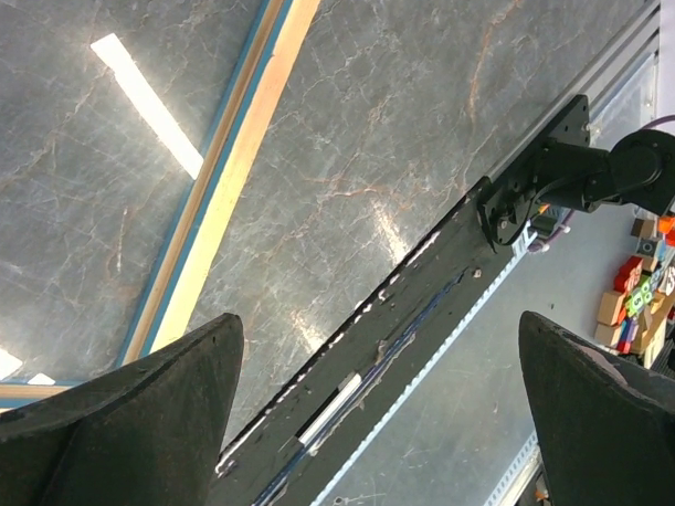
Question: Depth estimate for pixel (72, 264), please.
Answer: 24.0 centimeters

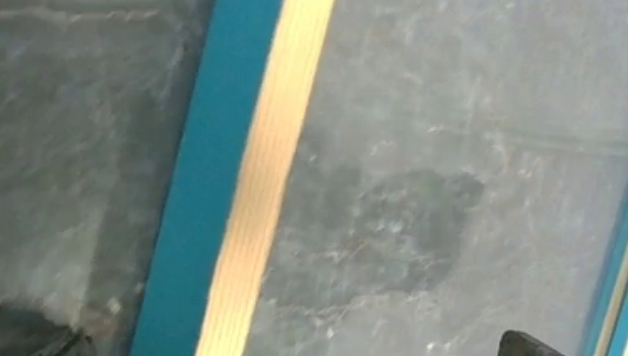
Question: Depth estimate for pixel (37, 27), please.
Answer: 13.1 centimeters

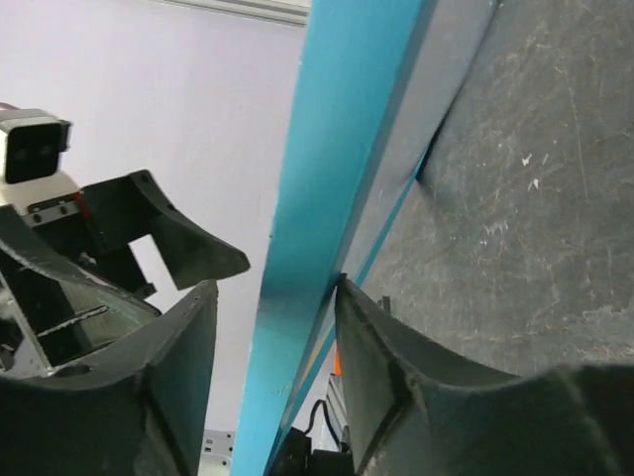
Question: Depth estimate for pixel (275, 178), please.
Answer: 88.2 centimeters

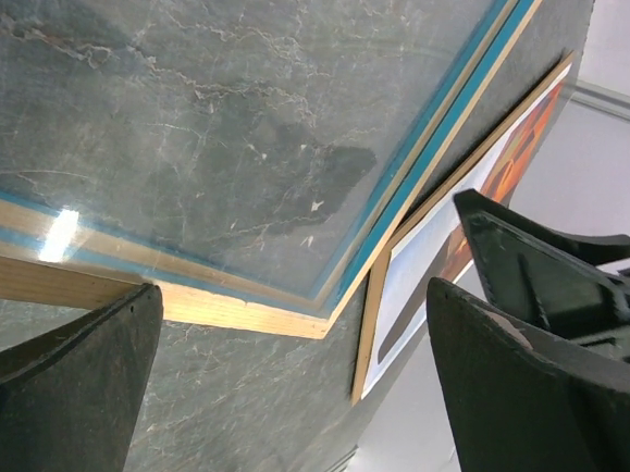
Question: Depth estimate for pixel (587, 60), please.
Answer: 71.0 centimeters

